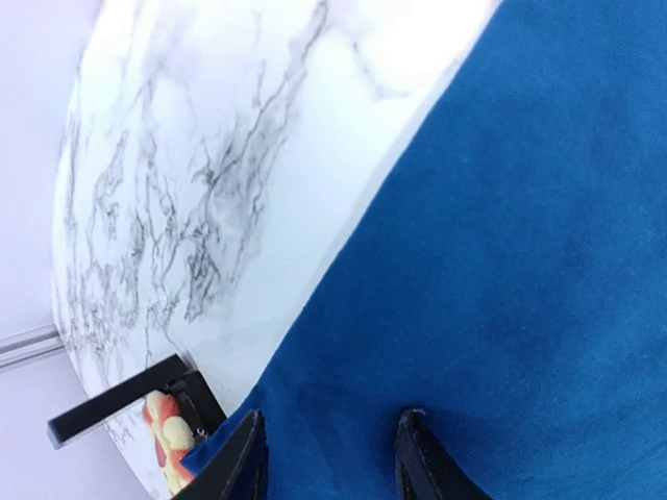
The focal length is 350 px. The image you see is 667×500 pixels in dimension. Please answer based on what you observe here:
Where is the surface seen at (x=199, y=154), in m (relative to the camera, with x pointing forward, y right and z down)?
(0.124, -0.049, -0.034)

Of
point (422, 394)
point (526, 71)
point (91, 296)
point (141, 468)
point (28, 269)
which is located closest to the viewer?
point (526, 71)

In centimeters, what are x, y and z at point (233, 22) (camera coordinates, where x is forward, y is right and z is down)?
(10.5, -3.4, -7.8)

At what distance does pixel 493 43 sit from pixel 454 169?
0.099 feet

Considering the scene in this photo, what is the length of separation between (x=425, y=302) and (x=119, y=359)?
0.758 ft

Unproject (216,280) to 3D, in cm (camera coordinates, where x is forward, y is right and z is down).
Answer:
(12.9, -4.3, 1.4)

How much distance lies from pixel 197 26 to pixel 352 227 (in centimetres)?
10.3

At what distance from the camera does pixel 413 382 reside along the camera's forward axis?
0.275 ft

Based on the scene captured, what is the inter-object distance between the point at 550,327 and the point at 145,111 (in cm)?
17.4

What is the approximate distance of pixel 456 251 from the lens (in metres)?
0.07

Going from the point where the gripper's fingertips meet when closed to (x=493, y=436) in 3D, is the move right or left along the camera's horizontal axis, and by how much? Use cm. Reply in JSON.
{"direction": "right", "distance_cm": 3.9}

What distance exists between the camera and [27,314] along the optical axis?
0.32 m

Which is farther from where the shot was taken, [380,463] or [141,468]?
[141,468]

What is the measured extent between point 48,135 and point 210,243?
0.735ft

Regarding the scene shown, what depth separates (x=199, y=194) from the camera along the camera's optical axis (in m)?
0.13

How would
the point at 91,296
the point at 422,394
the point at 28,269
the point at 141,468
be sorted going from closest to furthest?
the point at 422,394 < the point at 91,296 < the point at 141,468 < the point at 28,269

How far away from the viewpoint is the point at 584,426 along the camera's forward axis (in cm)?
6.0

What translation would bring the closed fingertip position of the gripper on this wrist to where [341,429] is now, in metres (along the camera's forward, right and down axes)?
(0.007, 0.003, 0.004)

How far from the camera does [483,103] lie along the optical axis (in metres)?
0.07

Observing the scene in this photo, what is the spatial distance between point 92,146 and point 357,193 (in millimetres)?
193

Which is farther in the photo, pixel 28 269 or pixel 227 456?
pixel 28 269

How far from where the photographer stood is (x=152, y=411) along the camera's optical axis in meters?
0.14

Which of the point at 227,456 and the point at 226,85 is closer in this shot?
the point at 227,456

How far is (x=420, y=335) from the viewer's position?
8.2cm

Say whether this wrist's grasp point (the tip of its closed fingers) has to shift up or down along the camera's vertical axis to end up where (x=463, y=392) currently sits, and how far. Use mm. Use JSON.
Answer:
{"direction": "up", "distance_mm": 17}

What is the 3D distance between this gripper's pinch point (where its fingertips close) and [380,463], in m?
0.02

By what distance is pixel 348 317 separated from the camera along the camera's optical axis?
94 millimetres
